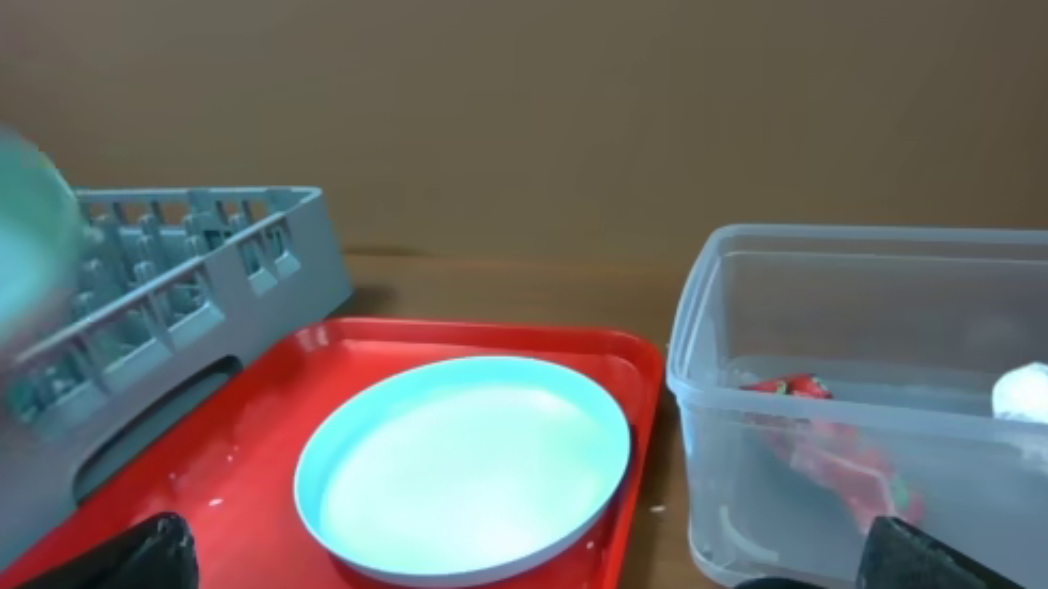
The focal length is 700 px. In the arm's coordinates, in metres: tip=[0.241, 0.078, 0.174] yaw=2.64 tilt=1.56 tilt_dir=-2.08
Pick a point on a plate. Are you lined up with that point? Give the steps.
Plate: pixel (459, 468)
Going straight down, the gripper lands: below the image
Offset right in the image: about -0.058 m
Offset up in the image: about 0.244 m
Image right, in the arm's axes = (cos(yaw), sin(yaw)) = (cos(2.64), sin(2.64)) = (-0.877, 0.481)
Image up, in the arm's axes = (-sin(yaw), cos(yaw)) = (-0.481, -0.877)
Move = offset right * image right + offset up * image up = -0.058 * (-0.877, 0.481) + 0.244 * (-0.481, -0.877) = (-0.066, -0.242) m
New position = tip + move = (0.241, 0.078) + (-0.066, -0.242) = (0.175, -0.164) m
Length of the move = sqrt((-0.066)^2 + (-0.242)^2) = 0.251 m
Lined up (within 0.02 m)? 0.251 >= 0.02, so no
